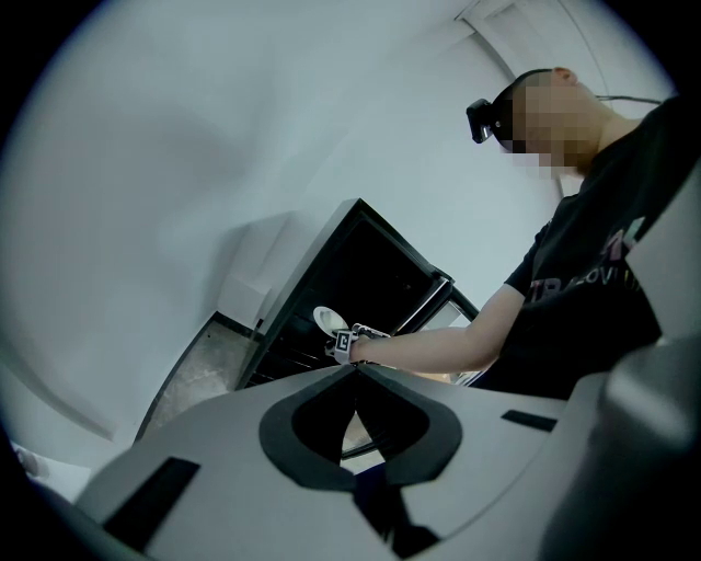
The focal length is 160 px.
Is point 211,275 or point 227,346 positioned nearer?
point 211,275

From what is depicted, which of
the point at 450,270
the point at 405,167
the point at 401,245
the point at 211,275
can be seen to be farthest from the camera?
the point at 450,270

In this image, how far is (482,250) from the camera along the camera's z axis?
1.041m

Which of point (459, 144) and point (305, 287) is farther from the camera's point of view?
point (459, 144)

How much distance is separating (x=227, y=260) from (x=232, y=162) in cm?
51.6

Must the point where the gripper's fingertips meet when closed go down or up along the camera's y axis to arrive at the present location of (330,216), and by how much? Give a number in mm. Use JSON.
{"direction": "up", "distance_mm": 397}

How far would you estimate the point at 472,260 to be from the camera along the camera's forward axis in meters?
1.059

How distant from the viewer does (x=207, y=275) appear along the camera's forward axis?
1.894 ft

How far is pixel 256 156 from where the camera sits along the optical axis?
0.411 meters

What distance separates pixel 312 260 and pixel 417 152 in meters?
0.873

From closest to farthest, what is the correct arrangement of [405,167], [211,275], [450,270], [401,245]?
[401,245] < [211,275] < [405,167] < [450,270]

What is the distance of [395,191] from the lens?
0.819 m

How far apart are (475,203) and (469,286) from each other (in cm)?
62.4

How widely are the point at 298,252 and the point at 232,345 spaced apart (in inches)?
26.78

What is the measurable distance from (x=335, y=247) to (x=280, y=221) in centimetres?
52.2

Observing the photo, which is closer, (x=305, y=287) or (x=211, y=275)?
(x=305, y=287)

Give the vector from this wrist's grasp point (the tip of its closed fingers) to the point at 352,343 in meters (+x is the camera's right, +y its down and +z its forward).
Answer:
(-0.007, 0.094, 0.277)

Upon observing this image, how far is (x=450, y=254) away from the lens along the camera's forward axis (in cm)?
101.7

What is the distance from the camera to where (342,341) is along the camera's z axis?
1.294 ft

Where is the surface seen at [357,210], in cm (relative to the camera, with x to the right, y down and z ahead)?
(1.4, -17.4, 38.0)

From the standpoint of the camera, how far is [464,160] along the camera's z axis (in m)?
0.782

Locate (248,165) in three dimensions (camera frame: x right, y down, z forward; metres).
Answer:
(-0.329, -0.372, 0.409)

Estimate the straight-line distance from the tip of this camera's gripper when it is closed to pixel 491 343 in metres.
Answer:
0.303

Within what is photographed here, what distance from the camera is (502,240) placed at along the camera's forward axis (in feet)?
3.411

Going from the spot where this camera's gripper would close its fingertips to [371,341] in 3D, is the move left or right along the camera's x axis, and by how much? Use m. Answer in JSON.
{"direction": "right", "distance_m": 0.039}

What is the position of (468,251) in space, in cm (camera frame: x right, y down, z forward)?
(82.9, -22.5, 102.8)

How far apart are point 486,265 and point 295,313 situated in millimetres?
1408
